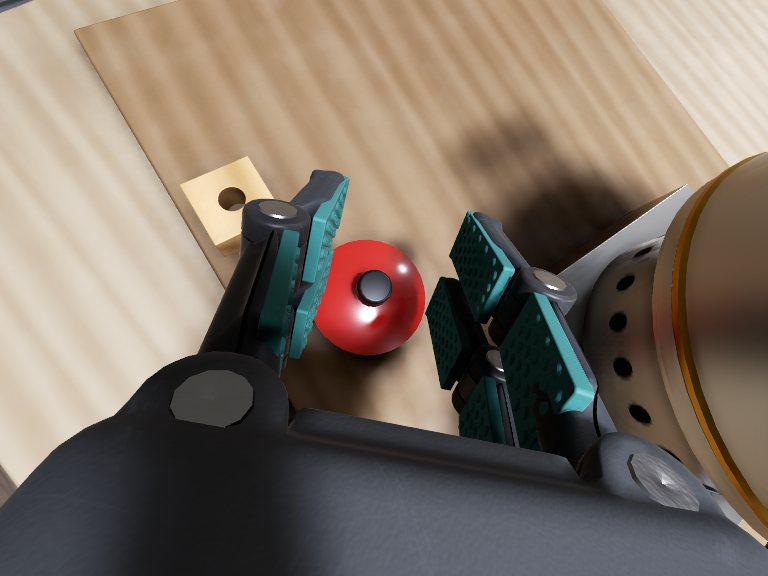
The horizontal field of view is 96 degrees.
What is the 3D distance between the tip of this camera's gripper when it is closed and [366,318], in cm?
6.2

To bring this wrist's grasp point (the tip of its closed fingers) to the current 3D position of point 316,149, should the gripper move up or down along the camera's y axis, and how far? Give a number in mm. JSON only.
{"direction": "up", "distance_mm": 82}

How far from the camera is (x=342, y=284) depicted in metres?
0.188

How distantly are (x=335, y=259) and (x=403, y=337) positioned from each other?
57mm

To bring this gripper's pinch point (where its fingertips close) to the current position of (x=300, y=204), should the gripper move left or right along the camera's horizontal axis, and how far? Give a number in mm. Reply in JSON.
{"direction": "left", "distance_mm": 25}

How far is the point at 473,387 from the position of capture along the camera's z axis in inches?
4.24

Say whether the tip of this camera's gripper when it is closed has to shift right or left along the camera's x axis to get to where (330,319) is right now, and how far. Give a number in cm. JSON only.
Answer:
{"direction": "left", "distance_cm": 3.1}

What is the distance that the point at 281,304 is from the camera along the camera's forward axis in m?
0.056

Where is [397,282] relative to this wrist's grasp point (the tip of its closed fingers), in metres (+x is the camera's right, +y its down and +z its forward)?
(0.005, 0.003, 0.065)

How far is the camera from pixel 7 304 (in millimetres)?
180

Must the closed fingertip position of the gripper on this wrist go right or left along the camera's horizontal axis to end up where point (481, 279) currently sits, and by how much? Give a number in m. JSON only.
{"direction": "right", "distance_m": 0.027}

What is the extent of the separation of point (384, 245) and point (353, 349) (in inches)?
2.45

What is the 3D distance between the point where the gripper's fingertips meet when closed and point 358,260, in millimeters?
67

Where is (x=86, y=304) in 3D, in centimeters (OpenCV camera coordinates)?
(-15.9, 0.9, 18.6)

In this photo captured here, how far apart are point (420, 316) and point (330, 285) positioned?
2.11 inches

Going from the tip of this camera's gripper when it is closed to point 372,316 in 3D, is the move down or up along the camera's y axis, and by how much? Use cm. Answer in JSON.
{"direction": "down", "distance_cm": 2.1}

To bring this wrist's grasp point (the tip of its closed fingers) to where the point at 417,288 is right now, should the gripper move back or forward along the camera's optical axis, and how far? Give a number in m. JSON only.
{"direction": "forward", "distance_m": 0.071}

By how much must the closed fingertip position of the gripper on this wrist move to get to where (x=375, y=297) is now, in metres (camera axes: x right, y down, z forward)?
(-0.007, 0.010, 0.043)

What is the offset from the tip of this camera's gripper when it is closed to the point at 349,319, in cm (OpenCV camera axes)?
(-2.1, 2.2, 5.6)

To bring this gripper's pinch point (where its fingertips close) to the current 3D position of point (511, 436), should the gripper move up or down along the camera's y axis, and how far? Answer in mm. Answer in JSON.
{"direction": "down", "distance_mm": 42}
